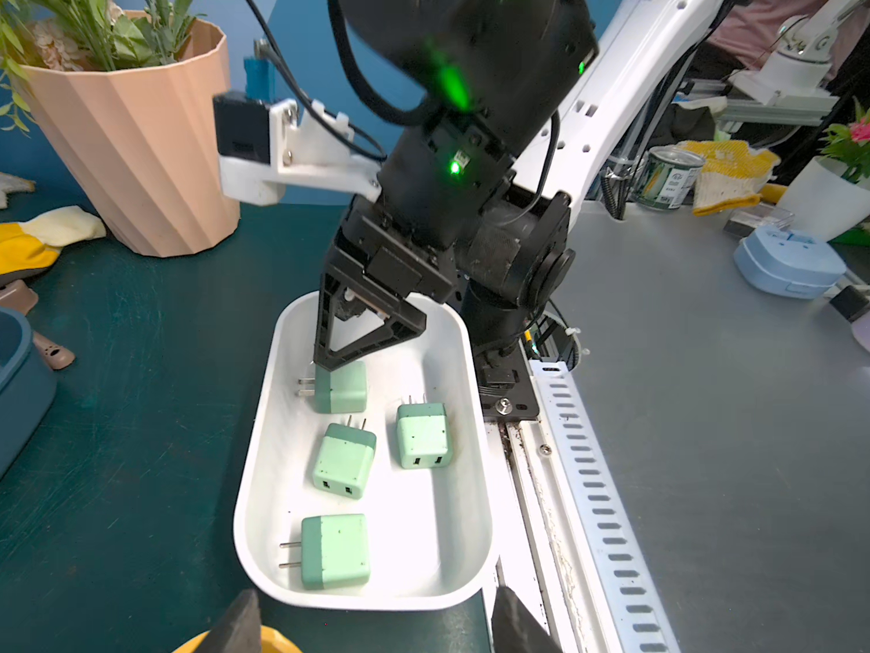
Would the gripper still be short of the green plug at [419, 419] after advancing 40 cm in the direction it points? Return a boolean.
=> False
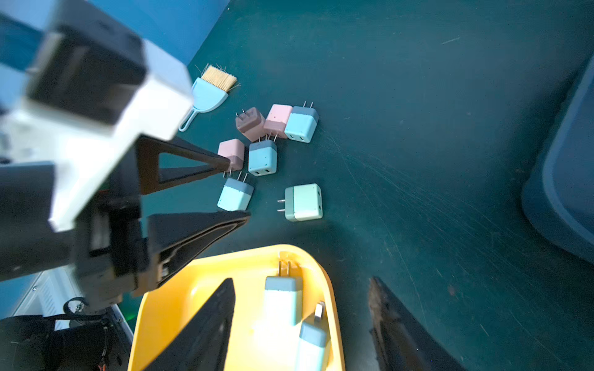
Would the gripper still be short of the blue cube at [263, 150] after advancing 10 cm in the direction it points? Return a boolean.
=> True
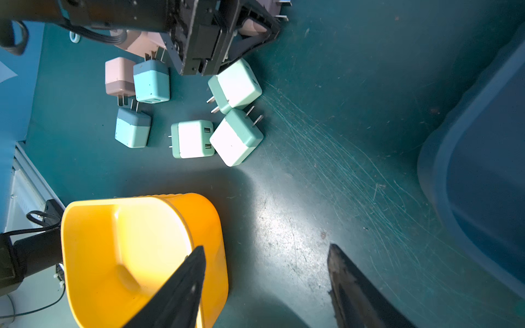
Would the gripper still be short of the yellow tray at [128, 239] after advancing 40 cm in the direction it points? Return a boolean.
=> False
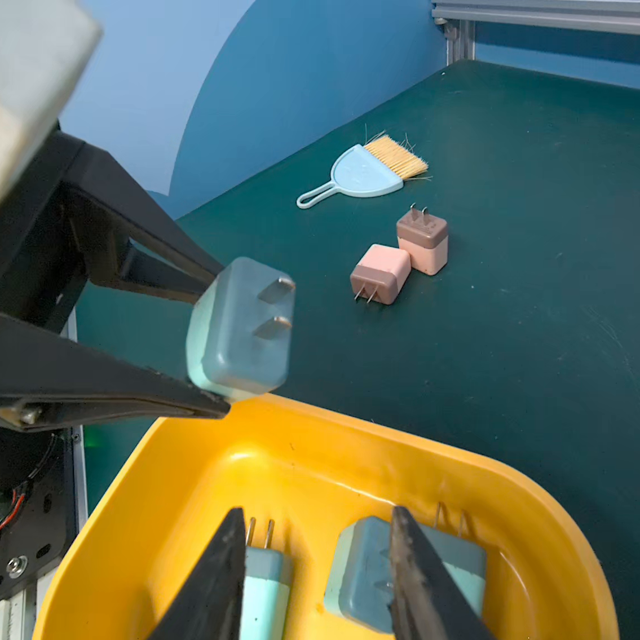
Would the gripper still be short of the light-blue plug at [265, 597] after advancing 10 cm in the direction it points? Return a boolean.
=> False
